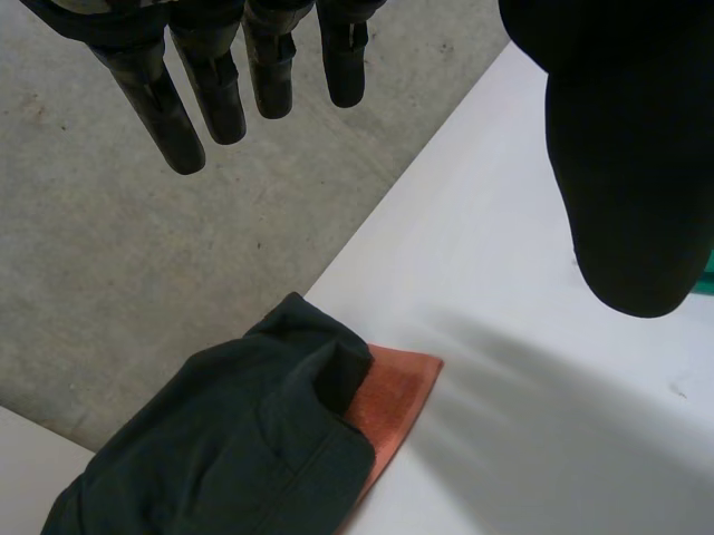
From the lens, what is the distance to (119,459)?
13.70 inches

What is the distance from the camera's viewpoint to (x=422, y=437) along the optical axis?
27.1 cm

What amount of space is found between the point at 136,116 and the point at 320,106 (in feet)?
0.801

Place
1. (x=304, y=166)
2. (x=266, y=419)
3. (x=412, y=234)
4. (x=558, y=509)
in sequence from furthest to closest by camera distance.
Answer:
(x=304, y=166) → (x=412, y=234) → (x=266, y=419) → (x=558, y=509)

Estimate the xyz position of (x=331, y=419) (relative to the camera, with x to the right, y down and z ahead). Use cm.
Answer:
(-1.7, 9.4, 27.6)

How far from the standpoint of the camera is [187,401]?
0.374 meters

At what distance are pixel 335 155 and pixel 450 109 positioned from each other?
20.6 centimetres

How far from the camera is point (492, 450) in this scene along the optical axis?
0.227 m

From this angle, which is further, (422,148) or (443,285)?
(422,148)

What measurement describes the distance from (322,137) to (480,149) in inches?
9.50

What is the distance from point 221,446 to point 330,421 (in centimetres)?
11.6

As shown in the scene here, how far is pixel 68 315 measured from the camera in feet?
1.847

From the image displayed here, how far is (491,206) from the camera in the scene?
394mm

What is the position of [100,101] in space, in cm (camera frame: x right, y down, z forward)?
(-32.0, -21.1, 54.0)

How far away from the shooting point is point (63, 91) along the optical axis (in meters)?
0.525

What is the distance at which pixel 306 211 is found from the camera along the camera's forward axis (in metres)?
0.645

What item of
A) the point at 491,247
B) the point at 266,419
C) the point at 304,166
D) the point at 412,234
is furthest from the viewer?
the point at 304,166

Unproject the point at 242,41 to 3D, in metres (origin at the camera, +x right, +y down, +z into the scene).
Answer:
(-0.154, -0.308, 0.582)

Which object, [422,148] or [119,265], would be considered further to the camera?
[422,148]

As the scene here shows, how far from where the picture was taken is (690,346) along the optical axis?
0.619 feet

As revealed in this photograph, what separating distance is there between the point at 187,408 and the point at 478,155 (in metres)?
0.394

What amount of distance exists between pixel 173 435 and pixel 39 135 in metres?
0.416

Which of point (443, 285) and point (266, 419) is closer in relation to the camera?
point (266, 419)
